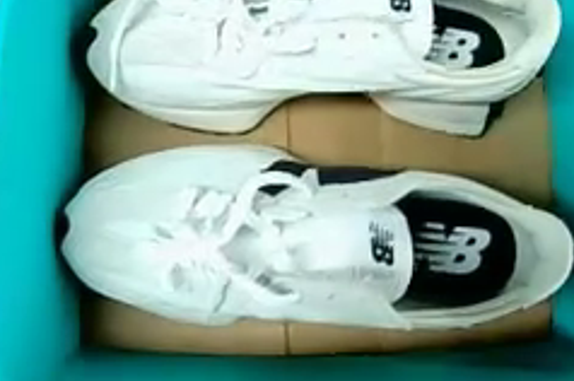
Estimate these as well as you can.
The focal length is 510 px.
- If the black insole at <464, 242> tows the shoe at <232, 232> behind it, which way is the pair heading in the image, right or left?
- Right
- After a left-right flip of the image, is the shoe at <232, 232> to the right or left of the black insole at <464, 242>?
- Right
